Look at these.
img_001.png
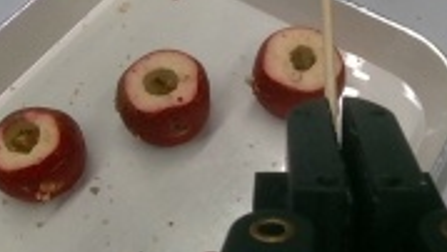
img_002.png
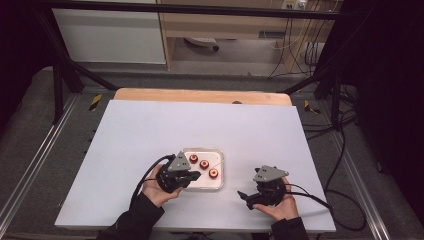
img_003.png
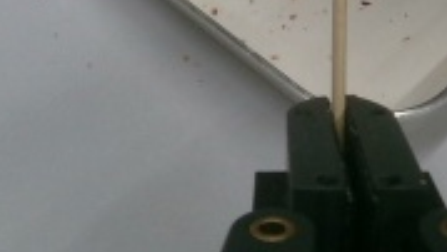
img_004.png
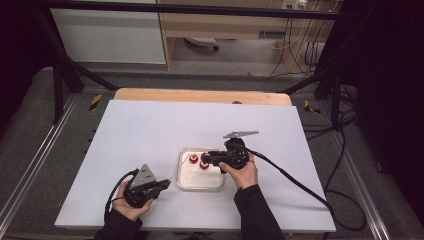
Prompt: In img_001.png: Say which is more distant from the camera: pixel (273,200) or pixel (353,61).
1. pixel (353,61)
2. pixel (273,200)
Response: 1

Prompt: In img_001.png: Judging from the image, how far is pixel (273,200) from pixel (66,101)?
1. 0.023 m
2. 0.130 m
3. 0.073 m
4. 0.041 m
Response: 2

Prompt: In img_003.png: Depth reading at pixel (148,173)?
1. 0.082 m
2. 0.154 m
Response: 2

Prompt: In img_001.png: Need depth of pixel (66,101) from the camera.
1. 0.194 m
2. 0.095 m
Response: 1

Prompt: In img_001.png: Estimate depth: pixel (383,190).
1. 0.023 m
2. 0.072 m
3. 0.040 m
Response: 2

